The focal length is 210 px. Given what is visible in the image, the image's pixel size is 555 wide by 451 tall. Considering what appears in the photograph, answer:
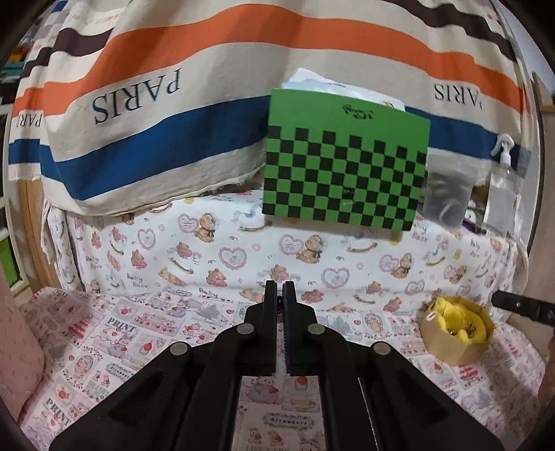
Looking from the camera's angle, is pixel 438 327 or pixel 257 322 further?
pixel 438 327

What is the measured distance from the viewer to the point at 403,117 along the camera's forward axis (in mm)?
167

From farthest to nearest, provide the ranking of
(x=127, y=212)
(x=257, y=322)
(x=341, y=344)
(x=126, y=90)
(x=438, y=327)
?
(x=127, y=212), (x=438, y=327), (x=126, y=90), (x=257, y=322), (x=341, y=344)

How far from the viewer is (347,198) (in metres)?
0.208

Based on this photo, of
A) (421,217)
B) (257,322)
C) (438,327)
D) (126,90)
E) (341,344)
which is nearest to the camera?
(341,344)

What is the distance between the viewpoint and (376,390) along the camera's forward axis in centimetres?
5.0

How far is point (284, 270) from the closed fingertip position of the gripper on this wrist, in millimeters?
135

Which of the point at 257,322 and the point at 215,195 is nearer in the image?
the point at 257,322

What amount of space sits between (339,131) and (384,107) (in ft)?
0.189

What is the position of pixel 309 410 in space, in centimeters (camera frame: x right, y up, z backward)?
(3.0, -16.3, -14.2)

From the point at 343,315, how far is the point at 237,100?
31.5 cm

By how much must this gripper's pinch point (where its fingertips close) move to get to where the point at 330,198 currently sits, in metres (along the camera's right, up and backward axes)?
(0.055, 0.068, -0.079)

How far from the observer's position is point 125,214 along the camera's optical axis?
26.0cm

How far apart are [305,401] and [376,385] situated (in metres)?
0.146

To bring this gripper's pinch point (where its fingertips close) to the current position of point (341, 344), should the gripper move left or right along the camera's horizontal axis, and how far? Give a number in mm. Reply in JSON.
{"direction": "right", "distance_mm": 24}

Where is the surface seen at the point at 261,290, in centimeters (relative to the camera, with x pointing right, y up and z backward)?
(-2.0, -8.1, -28.3)

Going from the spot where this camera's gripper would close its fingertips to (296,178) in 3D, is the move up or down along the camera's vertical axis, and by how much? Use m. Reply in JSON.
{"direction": "up", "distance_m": 0.087}

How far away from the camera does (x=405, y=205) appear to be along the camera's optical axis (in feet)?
0.666

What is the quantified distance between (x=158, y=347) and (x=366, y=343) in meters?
0.251

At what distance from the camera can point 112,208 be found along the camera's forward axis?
233 millimetres

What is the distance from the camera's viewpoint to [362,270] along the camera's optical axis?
257 millimetres

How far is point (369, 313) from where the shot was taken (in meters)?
0.276

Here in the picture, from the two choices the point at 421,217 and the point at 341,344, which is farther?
the point at 421,217

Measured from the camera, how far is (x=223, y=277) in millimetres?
275

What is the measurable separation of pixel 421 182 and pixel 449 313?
0.214 meters

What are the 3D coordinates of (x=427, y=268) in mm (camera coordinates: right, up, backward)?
(222, -54, -252)
